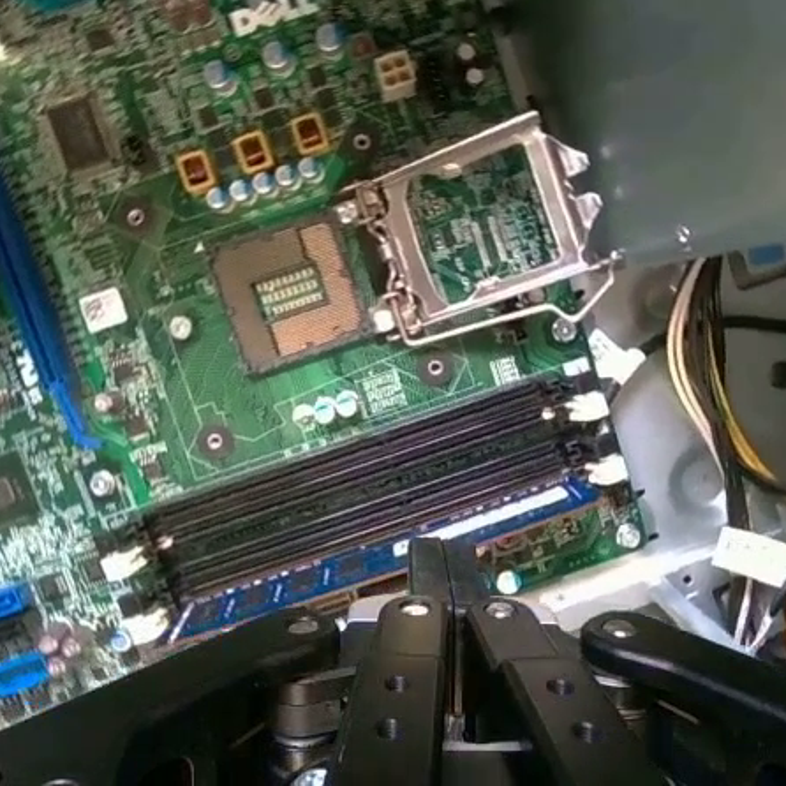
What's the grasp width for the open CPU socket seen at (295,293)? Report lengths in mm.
A grasp on the open CPU socket seen at (295,293) requires a jaw opening of about 40 mm.

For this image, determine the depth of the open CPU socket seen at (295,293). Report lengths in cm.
Looking through the camera, the open CPU socket seen at (295,293) is about 22.1 cm away.

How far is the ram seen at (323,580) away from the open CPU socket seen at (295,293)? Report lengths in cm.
distance from the ram seen at (323,580) to the open CPU socket seen at (295,293) is roughly 8.8 cm

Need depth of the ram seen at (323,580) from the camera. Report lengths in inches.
Relative to the camera, the ram seen at (323,580) sits at a depth of 8.0 in.

